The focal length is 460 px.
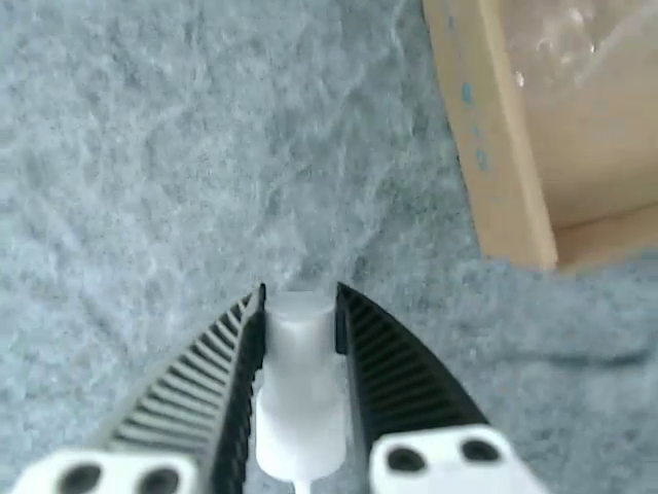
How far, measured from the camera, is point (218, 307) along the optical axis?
0.182 metres

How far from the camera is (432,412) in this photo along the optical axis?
8.8 centimetres

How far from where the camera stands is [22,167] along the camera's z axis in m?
0.179

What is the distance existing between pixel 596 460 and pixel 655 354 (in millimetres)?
49

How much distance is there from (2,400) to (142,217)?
0.316 ft

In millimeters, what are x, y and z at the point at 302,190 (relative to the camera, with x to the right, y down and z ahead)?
(-10, -23, 177)

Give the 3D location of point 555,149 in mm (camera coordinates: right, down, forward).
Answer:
(88, -39, 180)

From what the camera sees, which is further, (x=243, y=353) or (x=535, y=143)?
(x=535, y=143)

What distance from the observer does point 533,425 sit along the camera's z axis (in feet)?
0.611

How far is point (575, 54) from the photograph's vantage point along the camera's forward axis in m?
0.176

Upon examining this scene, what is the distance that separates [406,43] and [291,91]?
0.046 metres

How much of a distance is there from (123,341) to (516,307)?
155 millimetres

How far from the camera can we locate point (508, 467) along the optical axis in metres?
0.073

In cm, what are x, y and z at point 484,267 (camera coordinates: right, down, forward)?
(6.1, 0.7, 18.0)

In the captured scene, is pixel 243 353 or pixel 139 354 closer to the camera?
pixel 243 353

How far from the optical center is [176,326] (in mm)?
183

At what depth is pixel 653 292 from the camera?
0.181 meters

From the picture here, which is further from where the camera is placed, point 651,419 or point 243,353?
point 651,419

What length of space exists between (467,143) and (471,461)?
0.120m

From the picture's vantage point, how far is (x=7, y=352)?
0.611 feet

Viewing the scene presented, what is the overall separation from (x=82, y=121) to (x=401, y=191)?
12.4 centimetres
